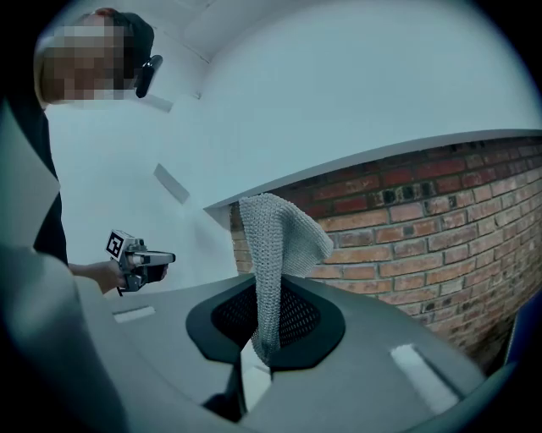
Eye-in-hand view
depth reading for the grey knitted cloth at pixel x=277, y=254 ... 2.9 inches
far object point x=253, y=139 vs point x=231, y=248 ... point x=231, y=248
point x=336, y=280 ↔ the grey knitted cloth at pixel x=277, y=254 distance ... 18.1 inches
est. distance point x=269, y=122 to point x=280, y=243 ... 18.0 inches
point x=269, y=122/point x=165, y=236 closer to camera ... point x=269, y=122
